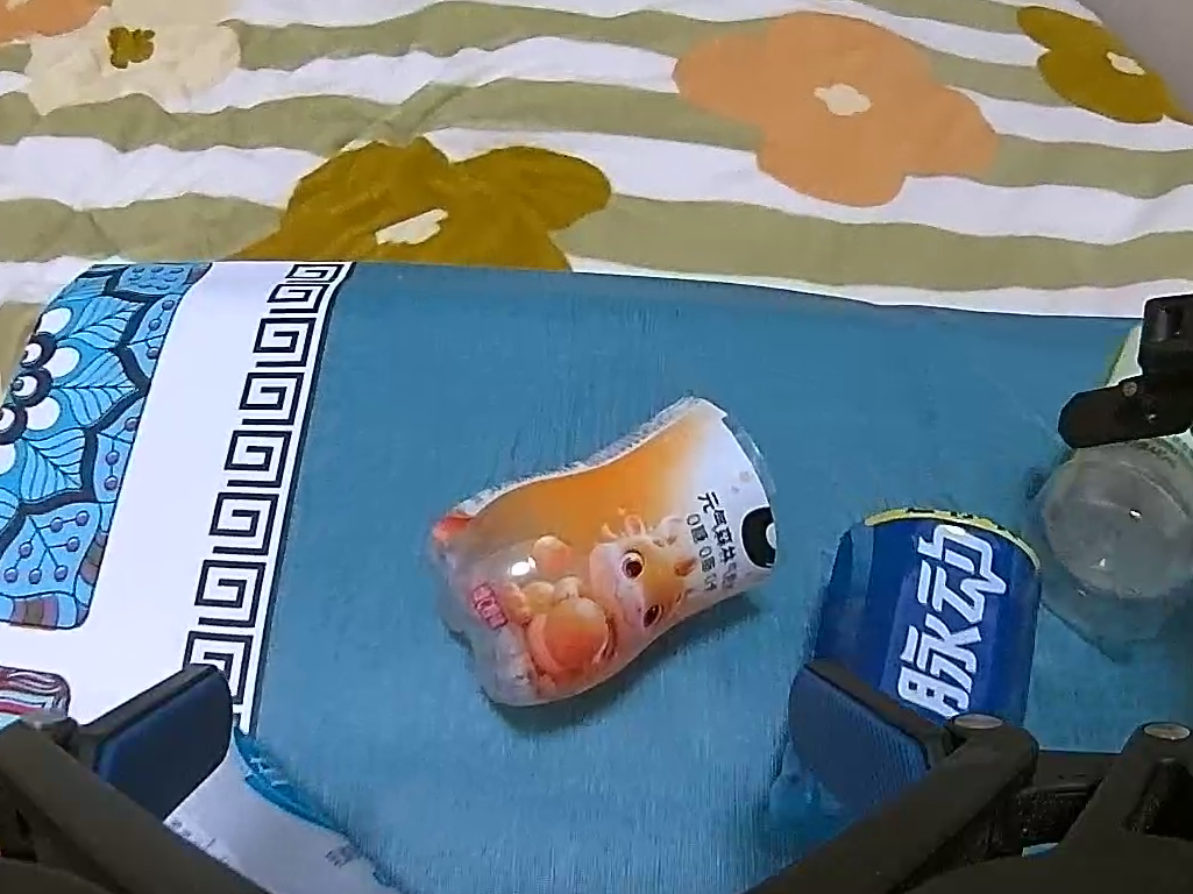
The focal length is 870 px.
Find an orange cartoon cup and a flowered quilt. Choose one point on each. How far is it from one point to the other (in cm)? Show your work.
Orange cartoon cup: at (610, 551), depth ≈ 20.9 cm
Flowered quilt: at (528, 50), depth ≈ 69.6 cm
Gap in the image plane ≈ 38.9 cm
Depth gap = 69.6 - 20.9 = 48.7 cm
Straight-line distance = √(gap in the image plane² + depth gap²) = √(38.9² + 48.7²) = 62.3 cm
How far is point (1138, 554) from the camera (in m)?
0.230
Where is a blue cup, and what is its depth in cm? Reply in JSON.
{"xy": [947, 609], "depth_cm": 19.3}
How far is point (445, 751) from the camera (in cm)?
23.9
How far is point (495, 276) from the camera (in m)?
0.341
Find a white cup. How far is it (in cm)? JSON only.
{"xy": [284, 830], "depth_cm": 18.1}
